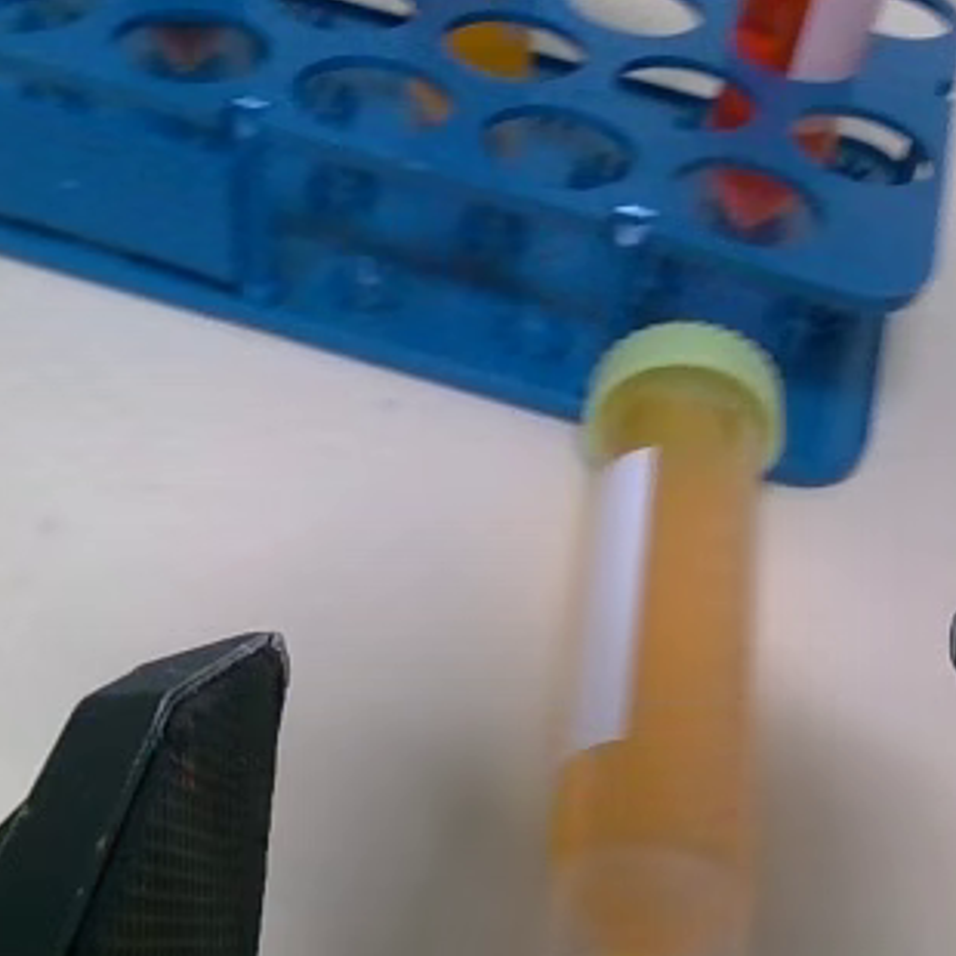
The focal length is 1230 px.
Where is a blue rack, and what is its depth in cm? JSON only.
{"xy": [254, 140], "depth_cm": 21.1}
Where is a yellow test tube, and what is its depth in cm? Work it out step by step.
Pixel: (652, 797)
Edges: (581, 657), (750, 668)
Span in the image = √((750 - 581)² + (668 - 657)²) = 169 px
Real span ≈ 2.3 cm
Depth = focal length · real span / span in the image = 1230 · 2.3 / 169 = 16.7 cm
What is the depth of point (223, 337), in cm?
22.9
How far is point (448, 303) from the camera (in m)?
0.233
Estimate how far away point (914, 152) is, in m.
0.235
